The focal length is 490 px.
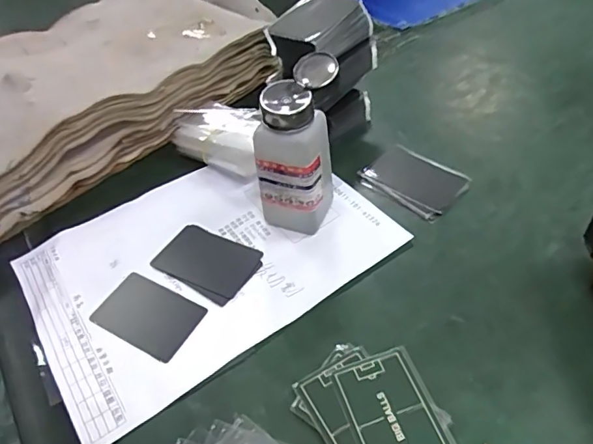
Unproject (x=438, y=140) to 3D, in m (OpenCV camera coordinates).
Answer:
(0.151, -0.086, 0.519)

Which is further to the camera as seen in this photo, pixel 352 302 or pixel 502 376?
pixel 352 302

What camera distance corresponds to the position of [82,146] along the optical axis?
490mm

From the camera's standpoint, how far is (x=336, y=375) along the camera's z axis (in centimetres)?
34.4

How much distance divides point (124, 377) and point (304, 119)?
0.770 ft

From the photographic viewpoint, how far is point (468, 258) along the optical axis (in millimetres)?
402

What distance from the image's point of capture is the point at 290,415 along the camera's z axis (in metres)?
0.333

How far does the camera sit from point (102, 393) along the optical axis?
1.167 ft

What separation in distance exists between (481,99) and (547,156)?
10.6 centimetres

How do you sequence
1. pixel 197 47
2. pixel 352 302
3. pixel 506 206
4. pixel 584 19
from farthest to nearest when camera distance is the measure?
pixel 584 19 > pixel 197 47 > pixel 506 206 > pixel 352 302

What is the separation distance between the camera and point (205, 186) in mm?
504

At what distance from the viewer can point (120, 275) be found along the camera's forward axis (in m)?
0.430

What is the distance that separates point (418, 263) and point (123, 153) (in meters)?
0.329

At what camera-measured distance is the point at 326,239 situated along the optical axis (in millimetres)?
438

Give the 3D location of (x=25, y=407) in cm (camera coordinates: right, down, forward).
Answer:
(-20.5, 14.1, 37.0)

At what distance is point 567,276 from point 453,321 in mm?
101

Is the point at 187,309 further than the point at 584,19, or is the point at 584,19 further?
the point at 584,19

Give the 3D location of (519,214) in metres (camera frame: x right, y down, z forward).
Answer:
(0.198, -0.007, 0.435)

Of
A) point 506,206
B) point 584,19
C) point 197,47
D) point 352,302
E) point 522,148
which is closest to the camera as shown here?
point 352,302

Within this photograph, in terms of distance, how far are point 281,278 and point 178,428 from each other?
13.9cm

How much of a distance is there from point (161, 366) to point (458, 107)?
40.6 centimetres

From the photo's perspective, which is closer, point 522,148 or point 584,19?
point 522,148

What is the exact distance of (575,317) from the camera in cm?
36.0
